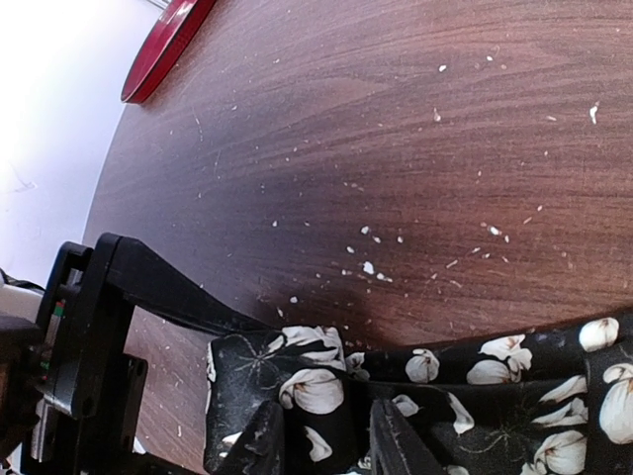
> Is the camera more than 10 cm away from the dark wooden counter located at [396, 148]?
Yes.
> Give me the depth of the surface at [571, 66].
Approx. 8.9 cm.
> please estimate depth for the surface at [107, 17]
Approx. 54.4 cm.
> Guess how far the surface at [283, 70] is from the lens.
Approx. 20.4 cm.
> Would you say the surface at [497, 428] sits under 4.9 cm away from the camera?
No.
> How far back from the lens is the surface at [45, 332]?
Approx. 9.1 cm.
